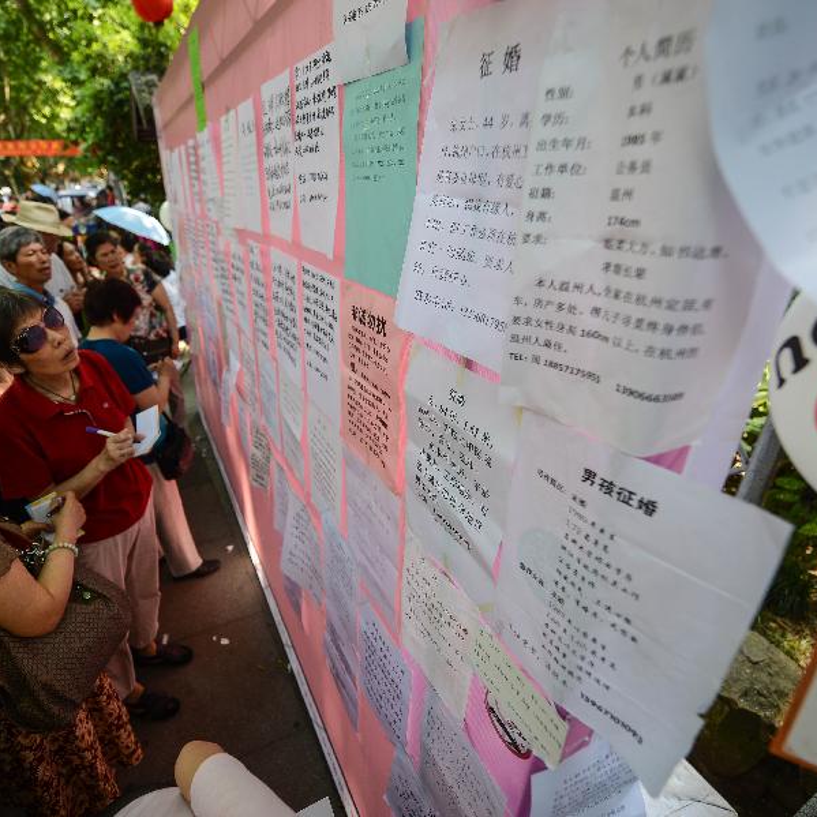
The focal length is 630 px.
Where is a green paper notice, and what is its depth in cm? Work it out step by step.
Location: (381, 168)
Opposite edges: (370, 285), (413, 21)
Size in pixels = √((413 − 370)² + (285 − 21)²) = 267 px
Actual size ≈ 28.5 cm
Distance from the camera = focal length × actual size / size in pixels = 630 × 28.5 / 267 = 67.2 cm
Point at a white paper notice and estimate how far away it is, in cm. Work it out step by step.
Location: (628, 588)
Opposite edges: (548, 419), (685, 752)
Size in pixels = √((685 − 548)² + (752 − 419)²) = 360 px
Actual size ≈ 27.6 cm
Distance from the camera = focal length × actual size / size in pixels = 630 × 27.6 / 360 = 48.3 cm
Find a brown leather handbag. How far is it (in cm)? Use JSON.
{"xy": [22, 659], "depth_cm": 94.3}
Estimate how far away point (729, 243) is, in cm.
40.3
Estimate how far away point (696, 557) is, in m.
0.443
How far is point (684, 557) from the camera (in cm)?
44.8
